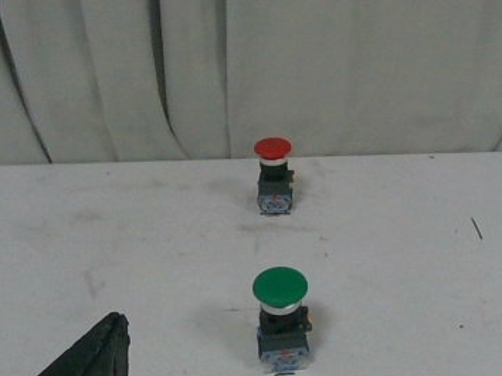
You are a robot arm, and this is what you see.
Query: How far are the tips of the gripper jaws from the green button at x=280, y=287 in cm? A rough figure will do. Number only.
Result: 30
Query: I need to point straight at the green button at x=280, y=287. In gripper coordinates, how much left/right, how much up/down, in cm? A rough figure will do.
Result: 2 to the left, then 19 down
